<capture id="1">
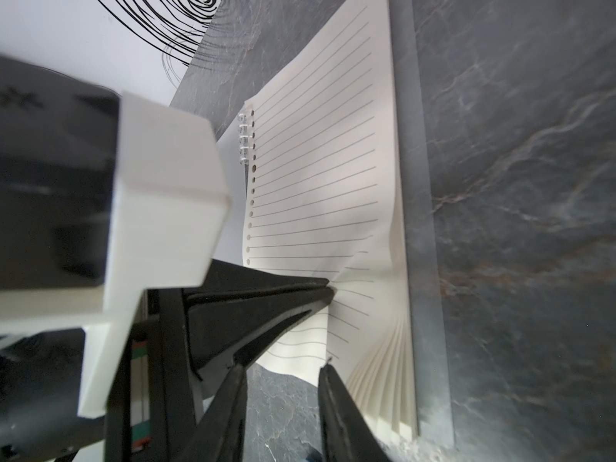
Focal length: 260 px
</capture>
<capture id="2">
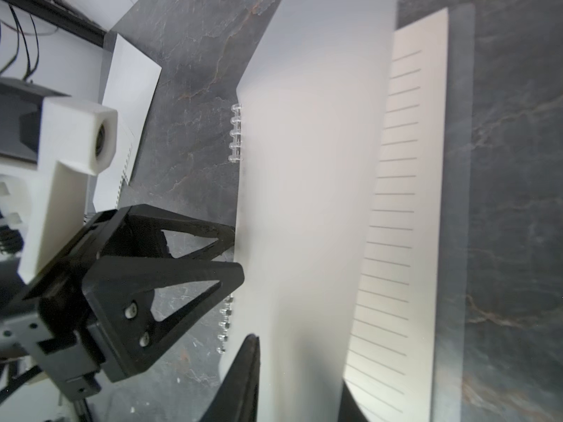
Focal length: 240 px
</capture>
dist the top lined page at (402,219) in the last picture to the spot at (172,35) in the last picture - 346 mm
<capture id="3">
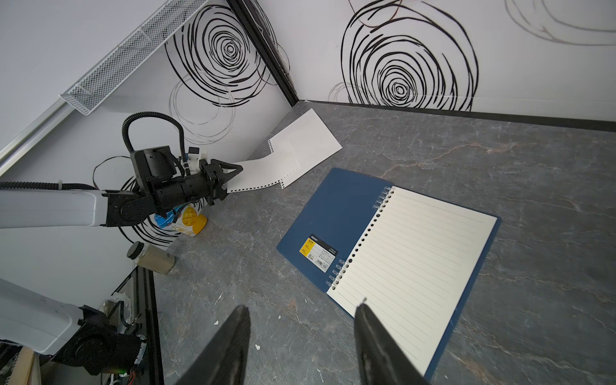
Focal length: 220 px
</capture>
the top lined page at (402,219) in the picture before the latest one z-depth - 119 mm
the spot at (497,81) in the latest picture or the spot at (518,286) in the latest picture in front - The spot at (518,286) in the latest picture
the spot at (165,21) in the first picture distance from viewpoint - 415 mm
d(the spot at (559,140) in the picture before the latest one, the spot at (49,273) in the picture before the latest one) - 231 mm
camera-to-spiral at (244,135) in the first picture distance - 247 mm
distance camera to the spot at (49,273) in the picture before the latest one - 121 mm
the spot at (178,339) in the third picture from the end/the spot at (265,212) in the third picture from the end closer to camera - The spot at (178,339) in the third picture from the end
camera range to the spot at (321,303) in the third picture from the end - 142 mm
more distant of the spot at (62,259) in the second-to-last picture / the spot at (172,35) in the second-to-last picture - The spot at (172,35) in the second-to-last picture
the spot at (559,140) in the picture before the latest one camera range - 87 mm
